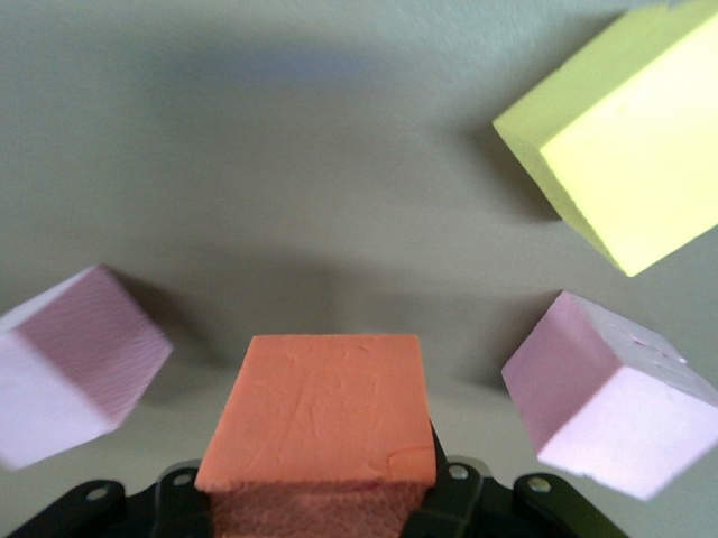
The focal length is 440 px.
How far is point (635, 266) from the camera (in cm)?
14.3
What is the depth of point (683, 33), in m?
0.117
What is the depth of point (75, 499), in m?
0.101
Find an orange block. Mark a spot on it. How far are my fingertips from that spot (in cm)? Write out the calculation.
Where the fingertips would meet: at (332, 428), depth ≈ 16.4 cm
Orange block: at (320, 451), depth ≈ 10.8 cm
Ahead = object depth - fingertip depth = 10.8 - 16.4 = -5.6 cm
Right of the fingertips ≈ 0.1 cm
Down from the fingertips ≈ -1.5 cm
Distance = √(ahead² + right² + down²) = √((-5.6)² + 0.1² + (-1.5)²) = 5.8 cm
